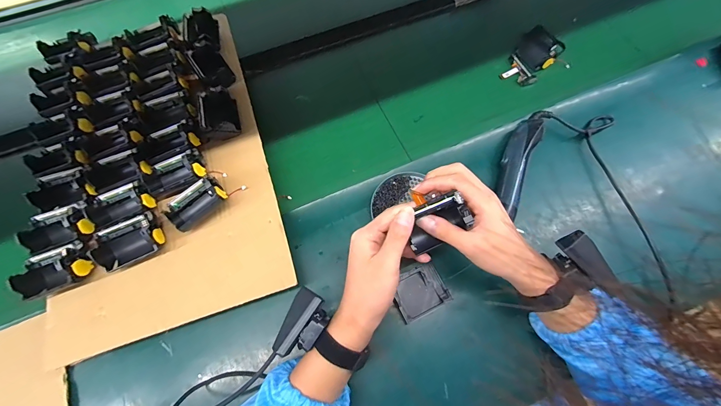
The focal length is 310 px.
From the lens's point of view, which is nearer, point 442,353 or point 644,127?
point 442,353

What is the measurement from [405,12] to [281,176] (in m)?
0.433

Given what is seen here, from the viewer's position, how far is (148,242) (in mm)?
372

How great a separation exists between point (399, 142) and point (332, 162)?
0.390 ft

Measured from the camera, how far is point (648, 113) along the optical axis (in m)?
0.521

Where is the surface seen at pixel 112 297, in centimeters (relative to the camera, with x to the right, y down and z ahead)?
(-30.4, 11.5, 38.2)

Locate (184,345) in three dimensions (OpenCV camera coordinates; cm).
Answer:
(-23.1, 18.7, 41.1)

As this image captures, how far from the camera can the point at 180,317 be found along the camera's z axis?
382 millimetres

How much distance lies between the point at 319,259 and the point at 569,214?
0.378 m

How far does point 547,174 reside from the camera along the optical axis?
0.487m

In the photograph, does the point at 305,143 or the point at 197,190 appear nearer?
the point at 197,190

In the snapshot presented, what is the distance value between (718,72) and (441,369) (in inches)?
27.10

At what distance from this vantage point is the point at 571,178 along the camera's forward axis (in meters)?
0.492

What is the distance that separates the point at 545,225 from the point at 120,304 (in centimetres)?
58.0

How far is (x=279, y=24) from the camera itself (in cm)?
71.4

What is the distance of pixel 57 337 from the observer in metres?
0.373

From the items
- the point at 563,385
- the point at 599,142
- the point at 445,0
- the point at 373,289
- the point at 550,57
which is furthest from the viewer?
the point at 445,0

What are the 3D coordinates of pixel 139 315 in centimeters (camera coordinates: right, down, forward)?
(-27.0, 13.8, 38.1)

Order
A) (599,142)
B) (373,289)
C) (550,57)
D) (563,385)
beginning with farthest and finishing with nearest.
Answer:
(550,57) > (599,142) > (563,385) > (373,289)

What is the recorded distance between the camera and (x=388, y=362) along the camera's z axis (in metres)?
0.410

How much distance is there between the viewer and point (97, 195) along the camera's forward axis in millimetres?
408

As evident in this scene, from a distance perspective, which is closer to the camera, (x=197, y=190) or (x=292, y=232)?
(x=197, y=190)

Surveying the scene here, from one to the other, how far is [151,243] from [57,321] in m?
0.147
